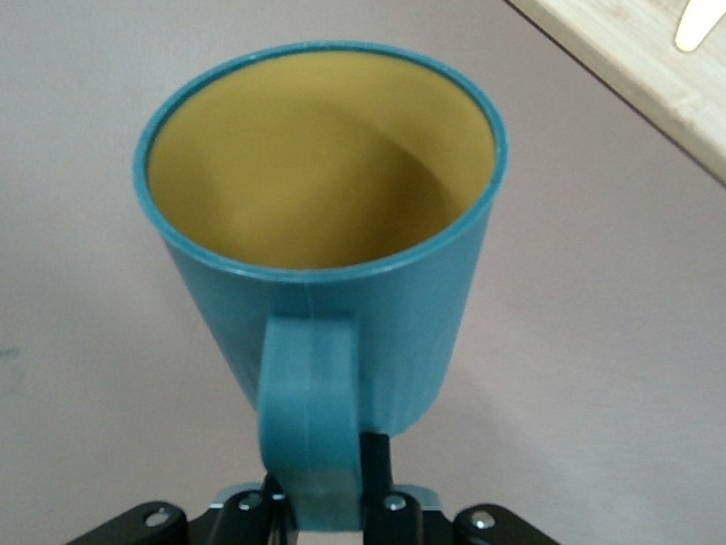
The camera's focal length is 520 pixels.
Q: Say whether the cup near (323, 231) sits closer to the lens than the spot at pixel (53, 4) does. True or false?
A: True
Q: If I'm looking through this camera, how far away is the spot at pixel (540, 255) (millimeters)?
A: Approx. 281 millimeters
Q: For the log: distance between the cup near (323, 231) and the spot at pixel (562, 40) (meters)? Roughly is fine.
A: Approx. 0.23 meters
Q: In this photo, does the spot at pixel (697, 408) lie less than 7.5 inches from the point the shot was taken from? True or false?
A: False
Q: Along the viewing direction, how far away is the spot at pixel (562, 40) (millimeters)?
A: Approx. 311 millimeters
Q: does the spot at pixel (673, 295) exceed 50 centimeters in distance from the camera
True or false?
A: False
